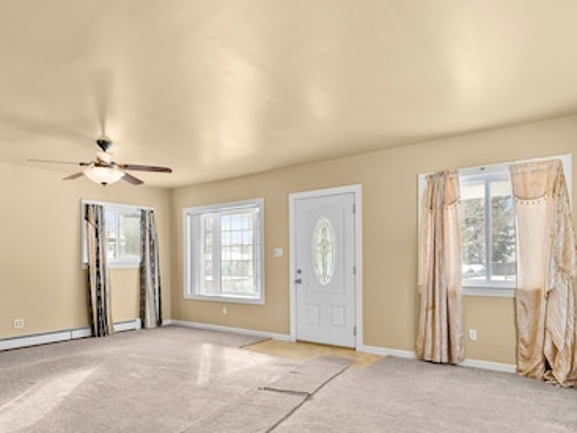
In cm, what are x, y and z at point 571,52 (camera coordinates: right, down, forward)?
(184, -105, 307)

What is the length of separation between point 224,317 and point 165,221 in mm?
2134

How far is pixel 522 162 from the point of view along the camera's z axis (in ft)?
14.8

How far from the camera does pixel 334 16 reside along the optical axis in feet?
8.06

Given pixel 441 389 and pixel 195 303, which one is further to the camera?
pixel 195 303

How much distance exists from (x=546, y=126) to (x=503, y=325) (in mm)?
2012

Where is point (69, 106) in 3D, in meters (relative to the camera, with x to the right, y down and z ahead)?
(-1.91, -0.94, 3.54)

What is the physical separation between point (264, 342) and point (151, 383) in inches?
91.0

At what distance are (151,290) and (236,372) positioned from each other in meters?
3.21

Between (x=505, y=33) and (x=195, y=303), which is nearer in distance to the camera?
(x=505, y=33)

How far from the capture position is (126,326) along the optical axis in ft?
21.6

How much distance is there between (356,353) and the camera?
17.2ft

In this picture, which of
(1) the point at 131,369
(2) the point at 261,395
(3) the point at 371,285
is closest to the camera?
(2) the point at 261,395

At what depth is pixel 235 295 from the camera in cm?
684

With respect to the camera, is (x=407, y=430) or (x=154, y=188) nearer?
(x=407, y=430)

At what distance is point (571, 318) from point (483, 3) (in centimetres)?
307

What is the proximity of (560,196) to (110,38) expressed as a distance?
410 cm

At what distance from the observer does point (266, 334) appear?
6240mm

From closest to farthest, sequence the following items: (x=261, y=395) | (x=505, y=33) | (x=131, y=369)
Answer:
(x=505, y=33)
(x=261, y=395)
(x=131, y=369)

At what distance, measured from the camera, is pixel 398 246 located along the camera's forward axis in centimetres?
518

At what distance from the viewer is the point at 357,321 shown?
5.40 meters

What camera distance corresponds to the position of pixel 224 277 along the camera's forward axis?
23.4 feet

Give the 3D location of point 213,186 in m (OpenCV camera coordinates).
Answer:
(-1.33, -0.48, 7.09)
